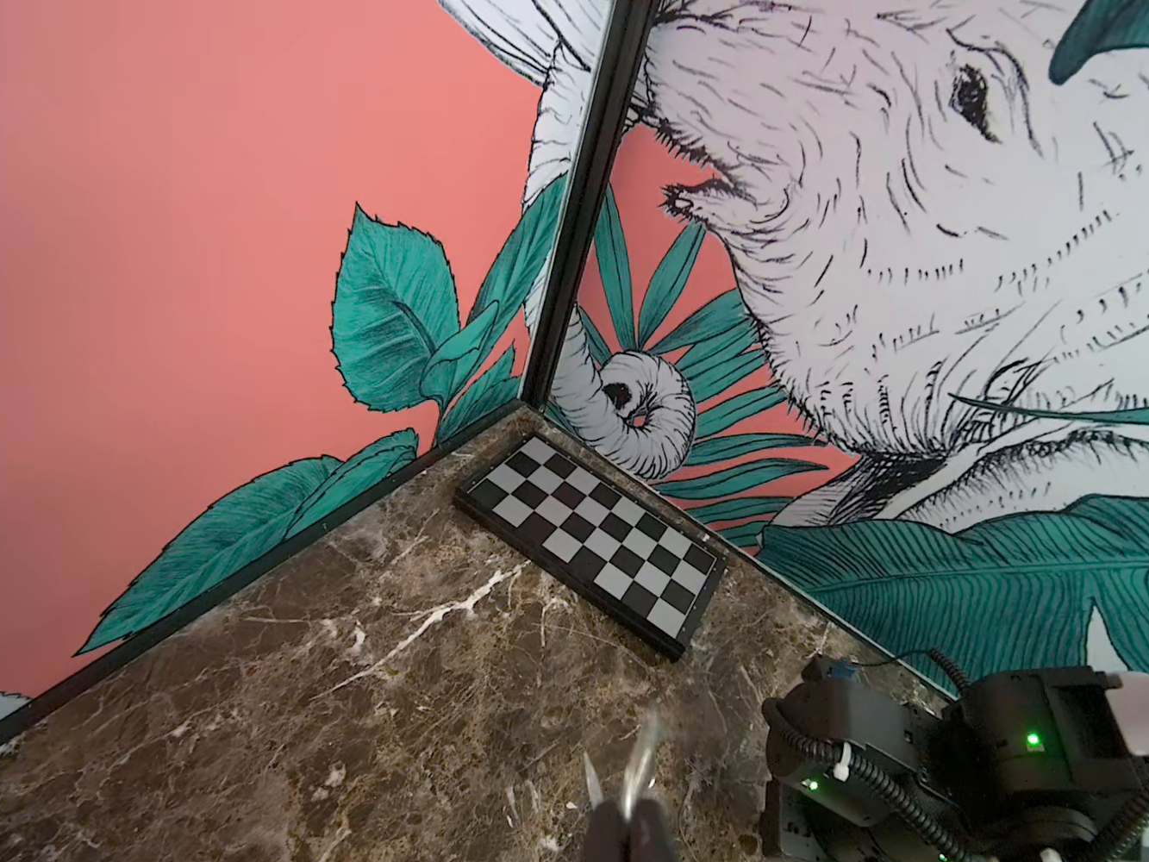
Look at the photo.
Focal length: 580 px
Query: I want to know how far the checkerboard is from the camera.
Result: 634 millimetres.
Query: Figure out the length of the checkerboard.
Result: 274 millimetres.
